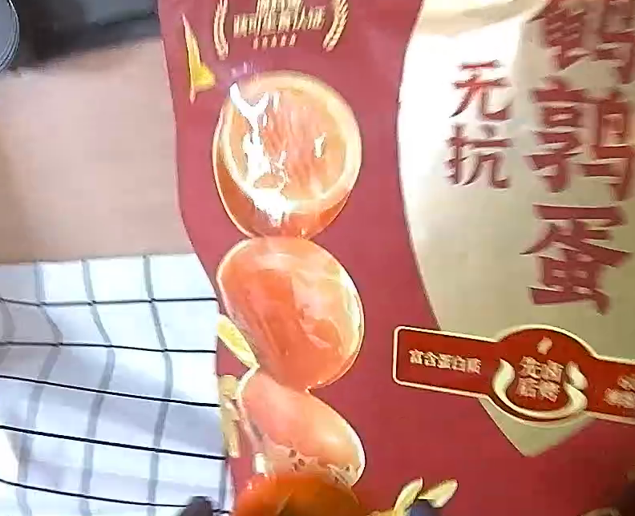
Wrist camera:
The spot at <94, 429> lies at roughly 14.7 inches from the camera.
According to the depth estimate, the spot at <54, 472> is 14.1 inches from the camera.
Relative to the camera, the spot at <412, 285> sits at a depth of 9.1 inches.
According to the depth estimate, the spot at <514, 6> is 7.7 inches from the camera.
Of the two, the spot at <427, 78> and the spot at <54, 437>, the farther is the spot at <54, 437>.
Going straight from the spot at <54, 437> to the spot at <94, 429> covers 1.2 inches.
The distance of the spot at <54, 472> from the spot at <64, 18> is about 11.7 inches.
